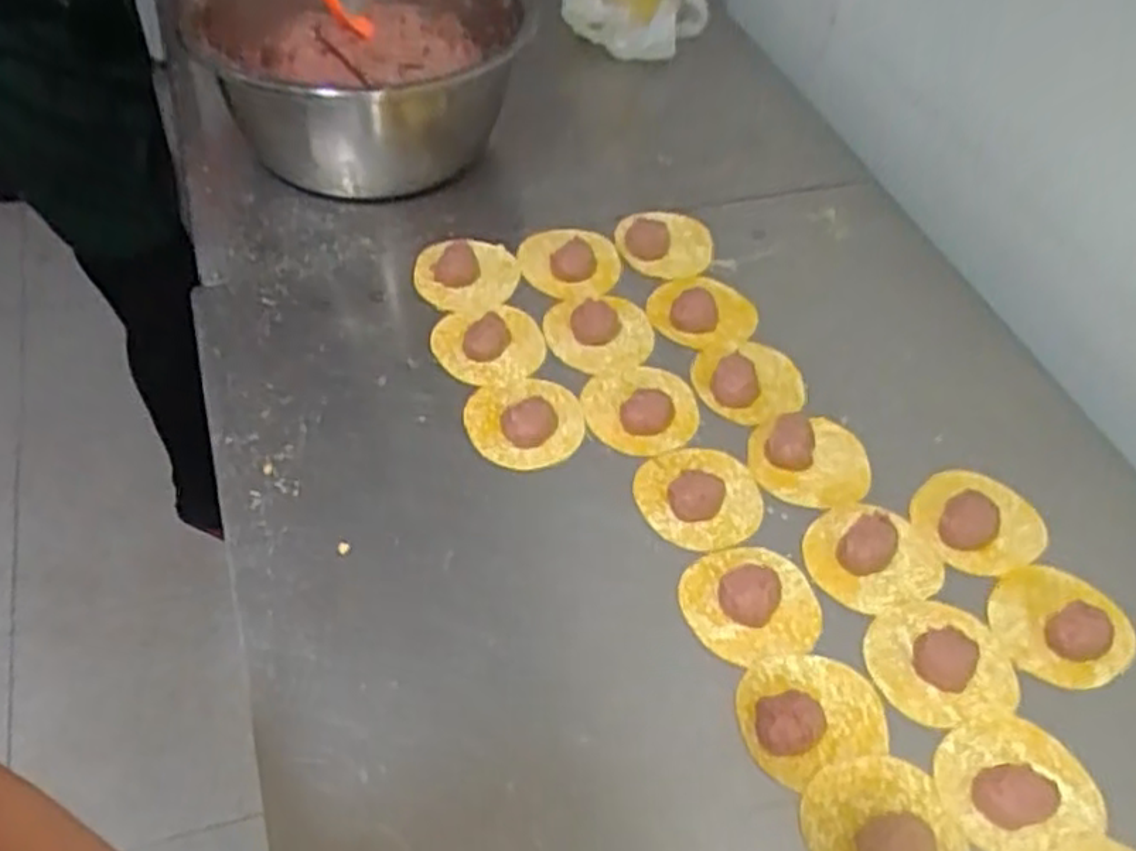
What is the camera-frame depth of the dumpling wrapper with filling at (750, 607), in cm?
55.5
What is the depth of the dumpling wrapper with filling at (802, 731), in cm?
50.7
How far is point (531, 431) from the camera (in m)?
0.629
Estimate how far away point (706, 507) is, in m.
0.597
